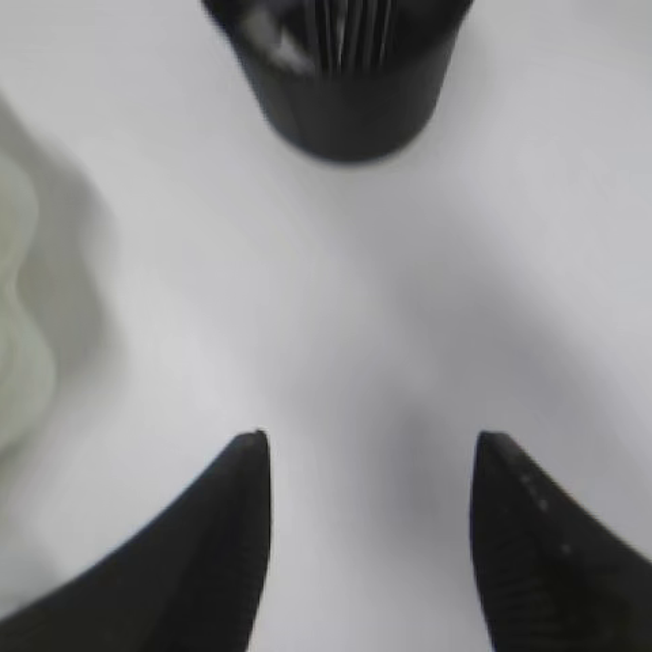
Is the pen holder seen at 342,74 higher or lower than the gripper's aim point in the wrist camera, and by what distance? Answer: 2.5 in up
Where does the pen holder seen at 342,74 sit laterally compared with the fingertips? Answer: 0.3 in left
How deep is the pen holder seen at 342,74 relative to the fingertips, in the gripper's pointing direction? Answer: 4.7 in
